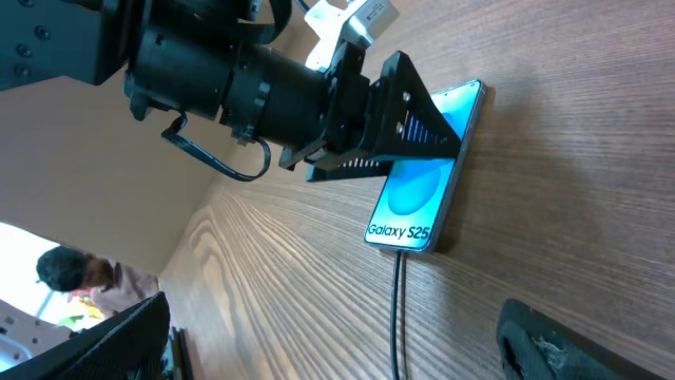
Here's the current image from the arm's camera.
Prompt: Let me know the depth of the point at x=580, y=197. Roughly is fine.
Response: 7 inches

Prompt: Let me know the depth of the point at x=50, y=70. Roughly is fine.
Response: 7 inches

Prompt: Let me know the depth of the point at x=195, y=335. Roughly is fine.
Response: 20 inches

Prompt: Let me know the depth of the point at x=329, y=365. Roughly is fine.
Response: 10 inches

Prompt: Let me know the depth of the point at x=393, y=95. Roughly is fine.
Response: 8 inches

Prompt: Let me know the depth of the point at x=186, y=250. Roughly is fine.
Response: 31 inches

Prompt: What is the depth value of the point at x=590, y=94? Roughly is fine.
Response: 8 inches

